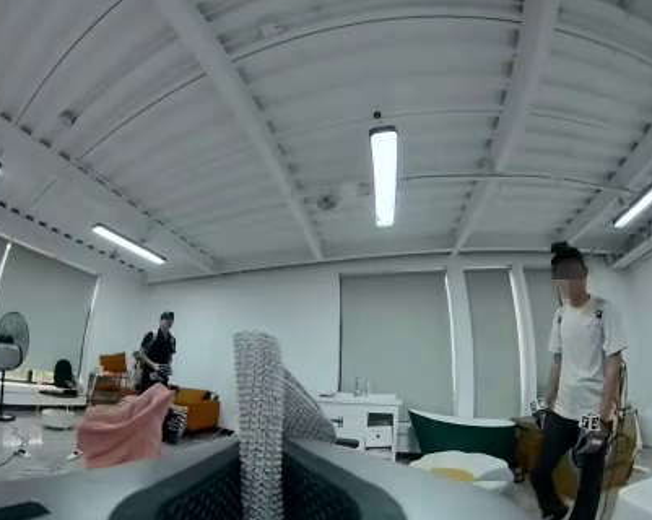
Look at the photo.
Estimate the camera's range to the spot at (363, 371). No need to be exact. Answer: Roughly 3.14 m from the viewpoint.
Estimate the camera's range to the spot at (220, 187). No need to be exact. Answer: Roughly 2.46 m from the viewpoint.
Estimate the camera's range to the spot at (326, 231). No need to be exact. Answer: Roughly 3.40 m from the viewpoint.
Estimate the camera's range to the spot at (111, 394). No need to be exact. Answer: Roughly 2.69 m from the viewpoint.
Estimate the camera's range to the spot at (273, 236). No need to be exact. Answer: Roughly 3.44 m from the viewpoint.
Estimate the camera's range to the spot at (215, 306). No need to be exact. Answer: Roughly 3.79 m from the viewpoint.
